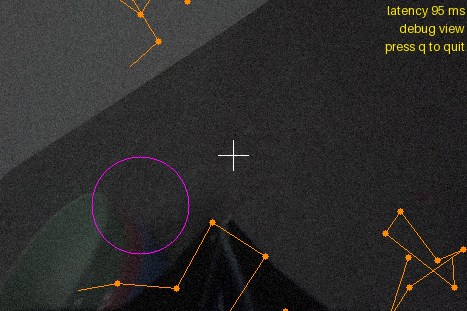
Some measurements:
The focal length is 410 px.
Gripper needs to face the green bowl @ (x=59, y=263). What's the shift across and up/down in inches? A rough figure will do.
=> Move 7 inches to the left and 8 inches down to align with the green bowl @ (x=59, y=263).
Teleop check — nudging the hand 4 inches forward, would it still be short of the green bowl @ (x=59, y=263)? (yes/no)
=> Yes.
